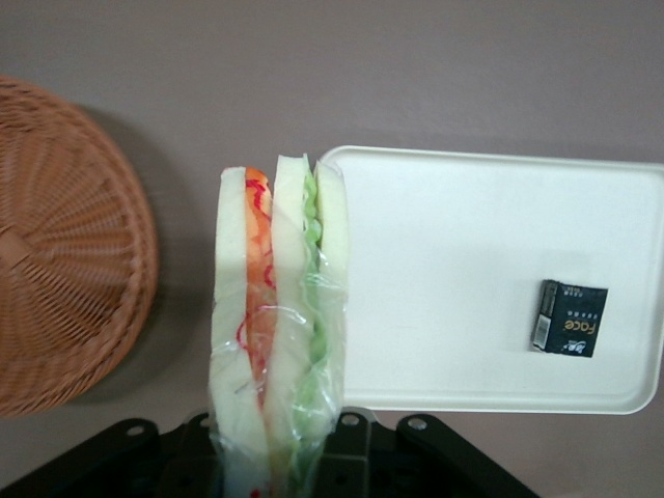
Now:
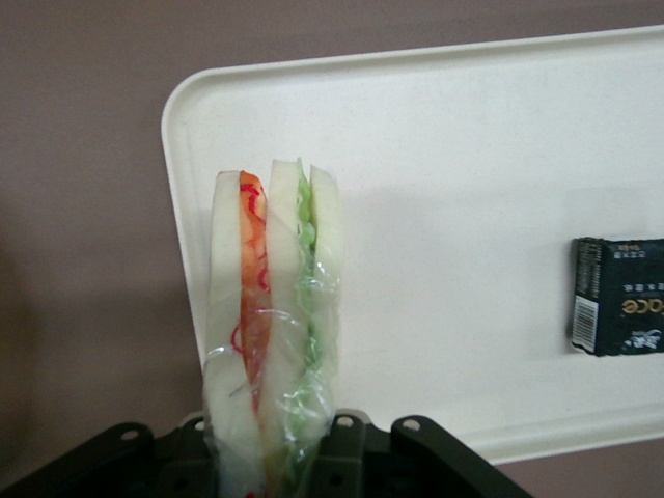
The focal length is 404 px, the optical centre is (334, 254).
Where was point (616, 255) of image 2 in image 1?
[565, 293]
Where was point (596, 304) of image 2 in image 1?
[549, 320]
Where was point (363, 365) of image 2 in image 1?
[402, 335]
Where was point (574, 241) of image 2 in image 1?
[544, 280]
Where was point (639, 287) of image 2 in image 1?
[576, 314]
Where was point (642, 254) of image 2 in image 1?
[580, 295]
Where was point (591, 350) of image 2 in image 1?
[543, 348]
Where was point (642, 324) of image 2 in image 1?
[575, 336]
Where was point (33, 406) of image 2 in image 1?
[198, 324]
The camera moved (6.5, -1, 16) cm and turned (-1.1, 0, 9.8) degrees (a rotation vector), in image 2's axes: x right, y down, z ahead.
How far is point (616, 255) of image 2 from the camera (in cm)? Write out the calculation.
Same point in image 1: (565, 293)
Lens distortion: small
Without the rotation = (565, 293) rotated by (1.1, 0, -9.8) degrees = (567, 245)
Disparity in x = 567 − 616 = -49 px
Pixels from centre = 567 − 334 = 233 px
Depth = (focal length × move right − pixels from centre × move ahead) ÷ disparity = (404 × 6.5 − 233 × 16) ÷ (-49) = (2626 − 3728) ÷ (-49) = -1102 ÷ (-49) = 22.5 cm
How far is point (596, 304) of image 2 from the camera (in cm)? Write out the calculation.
Same point in image 1: (549, 320)
Lens distortion: small
Without the rotation = (549, 320) rotated by (1.1, 0, -9.8) degrees = (556, 275)
Disparity in x = 556 − 596 = -40 px
Pixels from centre = 556 − 334 = 222 px
Depth = (focal length × move right − pixels from centre × move ahead) ÷ disparity = (404 × 6.5 − 222 × 16) ÷ (-40) = (2626 − 3552) ÷ (-40) = -926 ÷ (-40) = 23.1 cm
